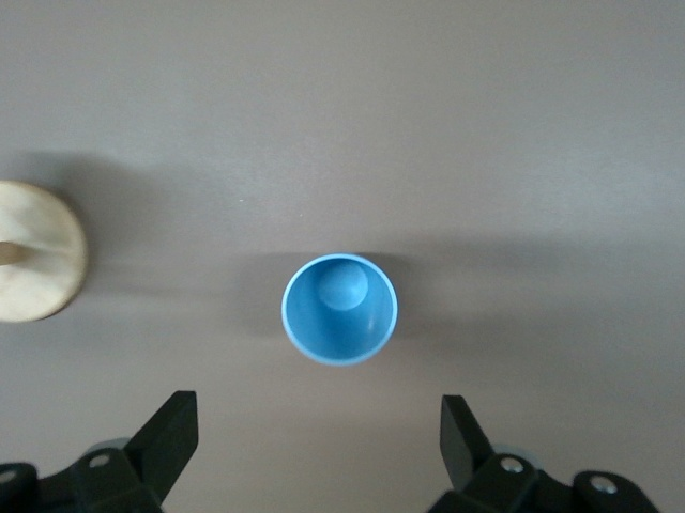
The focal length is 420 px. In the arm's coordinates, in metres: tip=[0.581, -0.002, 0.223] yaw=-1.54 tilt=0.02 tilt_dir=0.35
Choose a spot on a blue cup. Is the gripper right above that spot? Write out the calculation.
Blue cup: at (338, 309)
Where the gripper would land: (336, 312)
Error right in the picture ≈ 0.001 m
Error up in the picture ≈ 0.002 m
Picture right, in the arm's axes = (cos(yaw), sin(yaw)) = (cos(-1.54), sin(-1.54)) = (0.031, -1.000)
Picture up, in the arm's axes = (-sin(yaw), cos(yaw)) = (1.000, 0.031)
Move = error right · picture right + error up · picture up = 0.001 · (0.031, -1.000) + 0.002 · (1.000, 0.031) = (0.002, -0.001) m
Goal = tip + move = (0.581, -0.002) + (0.002, -0.001) = (0.583, -0.003) m
Length of the move = √(0.002² + (-0.001)²) = 0.002 m
Lined up (within 0.02 m)? 0.002 < 0.02, so yes
